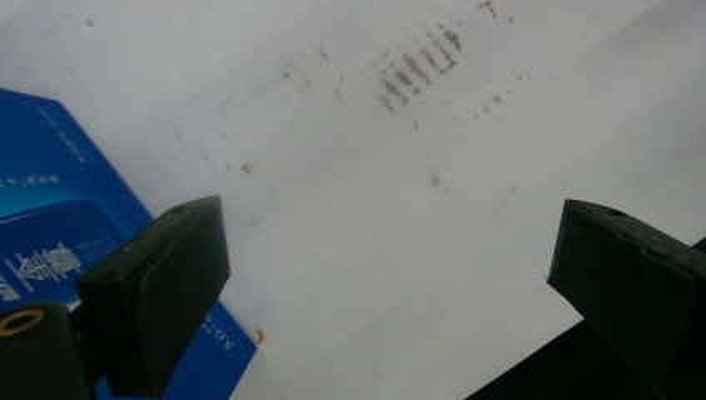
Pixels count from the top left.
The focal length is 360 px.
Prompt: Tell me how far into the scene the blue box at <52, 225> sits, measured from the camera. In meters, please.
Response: about 0.194 m

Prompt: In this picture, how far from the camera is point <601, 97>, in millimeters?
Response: about 267 mm

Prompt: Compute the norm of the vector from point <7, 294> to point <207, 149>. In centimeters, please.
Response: about 14.9 cm

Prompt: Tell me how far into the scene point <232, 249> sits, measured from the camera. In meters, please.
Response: about 0.283 m

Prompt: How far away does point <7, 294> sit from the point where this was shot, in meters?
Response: about 0.153 m

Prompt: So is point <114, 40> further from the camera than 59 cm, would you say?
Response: no

